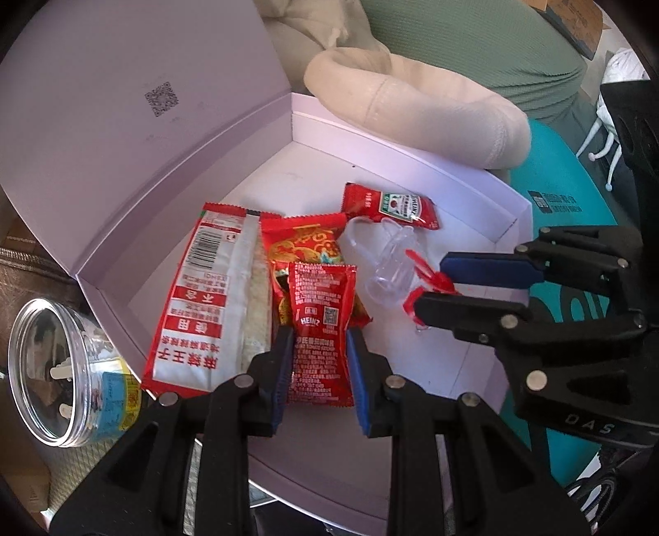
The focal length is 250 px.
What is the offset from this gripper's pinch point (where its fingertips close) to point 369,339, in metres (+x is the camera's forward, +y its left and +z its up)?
(0.012, -0.028, -0.009)

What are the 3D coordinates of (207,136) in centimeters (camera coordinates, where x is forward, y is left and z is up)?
(14.3, 7.7, 8.7)

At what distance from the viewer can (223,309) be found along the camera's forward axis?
0.368 ft

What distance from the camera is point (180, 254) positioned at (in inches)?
6.44

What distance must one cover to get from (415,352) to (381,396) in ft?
0.249

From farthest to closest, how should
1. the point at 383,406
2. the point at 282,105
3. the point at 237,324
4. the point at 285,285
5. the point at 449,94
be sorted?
the point at 449,94
the point at 282,105
the point at 285,285
the point at 237,324
the point at 383,406

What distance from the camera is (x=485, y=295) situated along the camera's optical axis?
0.514 feet

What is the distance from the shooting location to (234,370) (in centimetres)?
9.4

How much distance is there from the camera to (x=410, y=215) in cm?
18.1

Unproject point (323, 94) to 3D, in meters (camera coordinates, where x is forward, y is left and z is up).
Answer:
(0.139, -0.002, 0.112)

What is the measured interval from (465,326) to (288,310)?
85 millimetres

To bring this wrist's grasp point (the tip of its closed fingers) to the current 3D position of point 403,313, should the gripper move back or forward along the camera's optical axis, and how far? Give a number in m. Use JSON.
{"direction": "forward", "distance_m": 0.020}

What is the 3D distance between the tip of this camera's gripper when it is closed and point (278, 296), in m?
0.029

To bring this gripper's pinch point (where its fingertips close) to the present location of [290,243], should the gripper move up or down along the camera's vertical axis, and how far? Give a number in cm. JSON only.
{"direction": "up", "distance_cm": 4.7}

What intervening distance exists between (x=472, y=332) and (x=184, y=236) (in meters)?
0.189

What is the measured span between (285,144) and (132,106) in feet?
0.495

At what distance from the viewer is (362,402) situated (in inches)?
2.92

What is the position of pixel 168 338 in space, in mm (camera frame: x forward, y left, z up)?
(92, 67, -32)

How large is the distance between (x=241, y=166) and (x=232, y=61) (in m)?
0.089

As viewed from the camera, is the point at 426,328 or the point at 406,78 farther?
the point at 406,78

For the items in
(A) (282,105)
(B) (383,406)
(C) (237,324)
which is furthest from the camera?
(A) (282,105)

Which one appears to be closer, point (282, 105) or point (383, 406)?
point (383, 406)

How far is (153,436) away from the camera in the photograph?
0.050 metres

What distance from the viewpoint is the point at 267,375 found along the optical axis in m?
0.083

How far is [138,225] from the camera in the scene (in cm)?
12.7

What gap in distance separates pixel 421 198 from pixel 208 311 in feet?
0.553

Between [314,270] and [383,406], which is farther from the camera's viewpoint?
[314,270]
